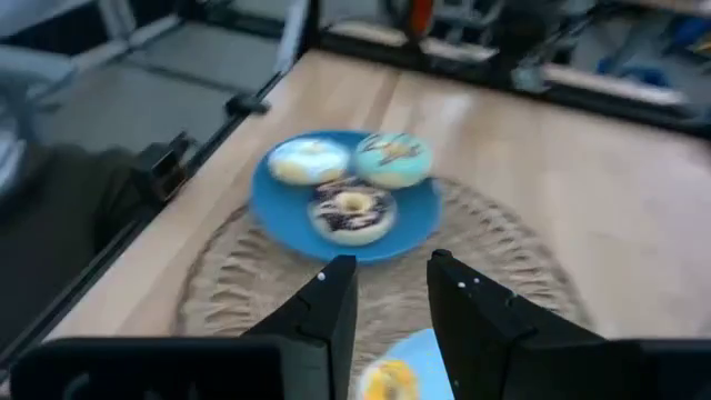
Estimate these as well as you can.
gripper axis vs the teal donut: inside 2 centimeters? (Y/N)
N
